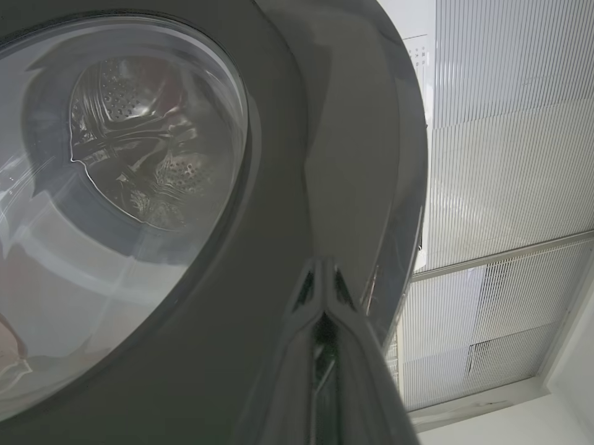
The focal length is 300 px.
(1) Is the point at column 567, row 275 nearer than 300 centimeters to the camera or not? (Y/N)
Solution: Y
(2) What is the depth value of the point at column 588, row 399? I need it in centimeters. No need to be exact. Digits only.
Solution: 167
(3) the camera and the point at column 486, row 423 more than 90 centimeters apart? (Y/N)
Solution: Y
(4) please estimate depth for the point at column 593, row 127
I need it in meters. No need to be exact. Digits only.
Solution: 1.23
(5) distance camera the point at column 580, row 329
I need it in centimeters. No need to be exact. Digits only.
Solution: 168
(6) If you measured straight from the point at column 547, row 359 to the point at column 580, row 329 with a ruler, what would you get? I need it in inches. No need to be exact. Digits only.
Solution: 16
